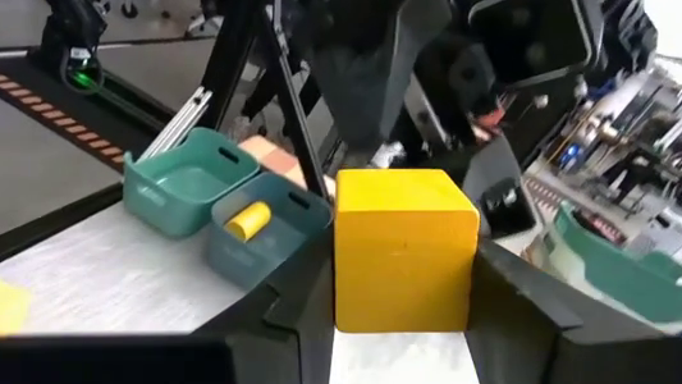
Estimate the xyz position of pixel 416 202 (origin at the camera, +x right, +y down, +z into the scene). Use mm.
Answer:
(17, 2, 92)

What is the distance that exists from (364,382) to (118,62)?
2570mm

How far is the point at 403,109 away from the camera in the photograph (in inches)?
7.57

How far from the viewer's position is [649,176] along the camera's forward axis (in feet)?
12.231

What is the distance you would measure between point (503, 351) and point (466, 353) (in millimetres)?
509

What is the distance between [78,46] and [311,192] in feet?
1.280

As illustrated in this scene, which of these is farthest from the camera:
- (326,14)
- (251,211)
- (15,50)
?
(15,50)

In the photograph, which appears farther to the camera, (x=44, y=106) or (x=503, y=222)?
(x=44, y=106)

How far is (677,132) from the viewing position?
141.62 inches

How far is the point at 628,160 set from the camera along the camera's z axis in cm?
378.8

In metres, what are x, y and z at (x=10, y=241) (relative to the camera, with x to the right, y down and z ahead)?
(-0.281, 0.042, 0.355)

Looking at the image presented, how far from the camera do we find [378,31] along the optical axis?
0.506 ft

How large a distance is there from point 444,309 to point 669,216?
447.3 centimetres

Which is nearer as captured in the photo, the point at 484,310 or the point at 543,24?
the point at 484,310

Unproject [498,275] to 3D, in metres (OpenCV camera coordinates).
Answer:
(0.030, 0.016, 0.078)

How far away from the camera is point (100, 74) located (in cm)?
61.2

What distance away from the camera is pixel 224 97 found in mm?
533

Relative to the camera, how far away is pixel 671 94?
357.2cm

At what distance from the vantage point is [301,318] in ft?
0.219

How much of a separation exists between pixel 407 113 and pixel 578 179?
4.435m

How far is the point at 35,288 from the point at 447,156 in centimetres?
34.0

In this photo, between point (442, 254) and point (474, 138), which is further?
point (474, 138)

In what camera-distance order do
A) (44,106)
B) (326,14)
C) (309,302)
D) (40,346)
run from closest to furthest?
(40,346), (309,302), (326,14), (44,106)
